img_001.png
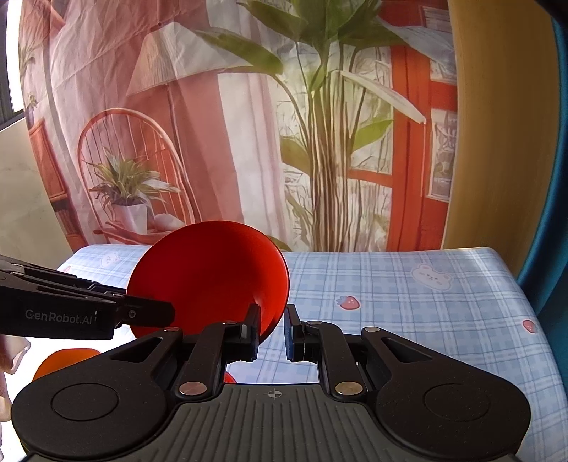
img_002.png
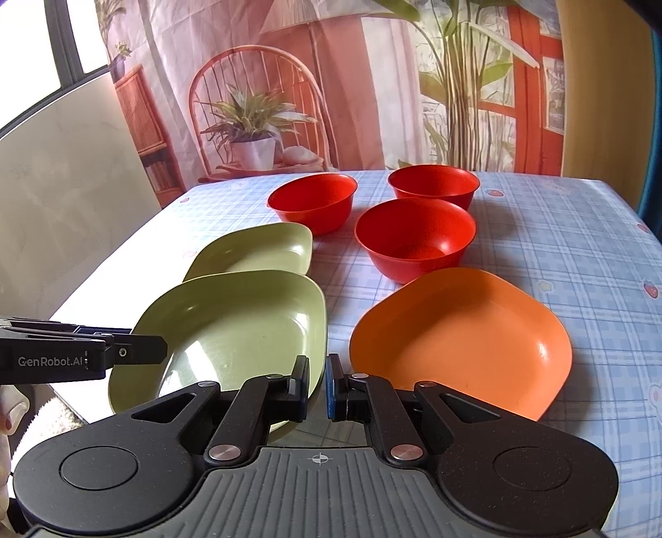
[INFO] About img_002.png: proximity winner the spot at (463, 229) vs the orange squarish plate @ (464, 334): the orange squarish plate @ (464, 334)
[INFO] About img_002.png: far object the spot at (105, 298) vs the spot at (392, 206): the spot at (105, 298)
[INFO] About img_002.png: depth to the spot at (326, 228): 384 mm
